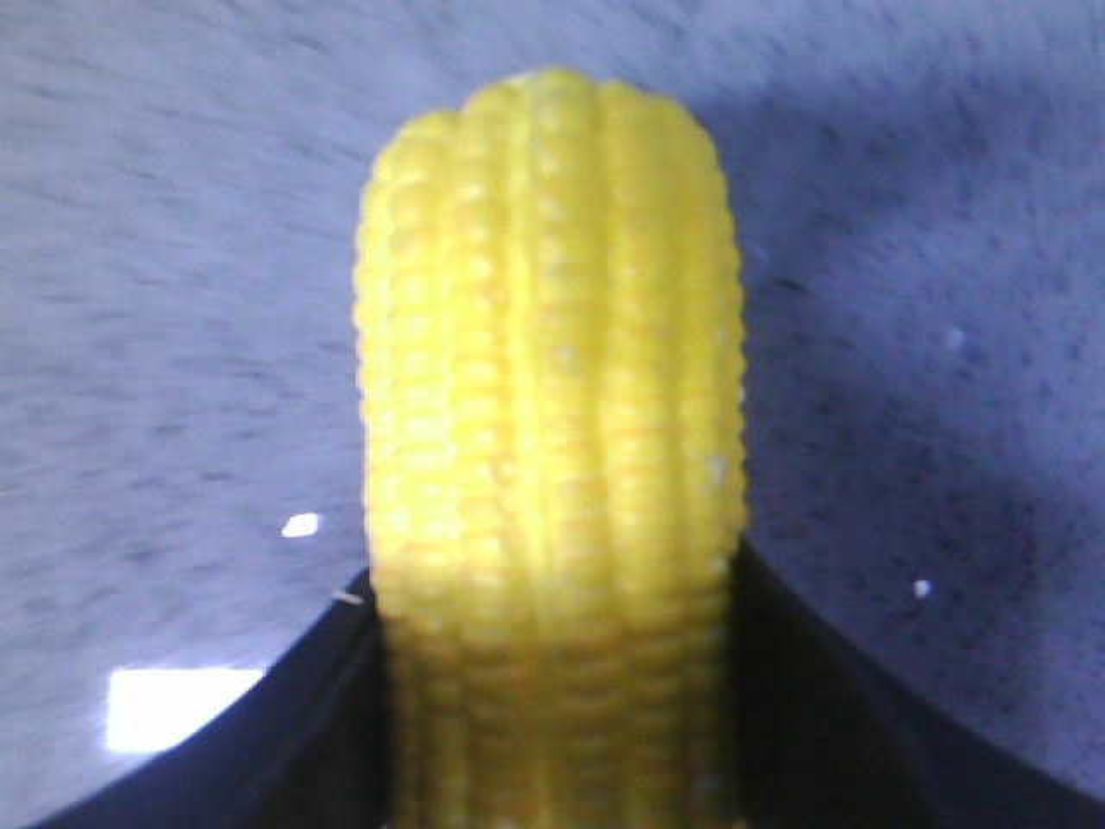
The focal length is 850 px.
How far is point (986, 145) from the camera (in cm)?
17.6
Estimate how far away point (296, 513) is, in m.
0.18
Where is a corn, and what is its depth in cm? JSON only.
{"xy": [546, 311], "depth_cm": 9.3}
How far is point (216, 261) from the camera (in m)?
0.18
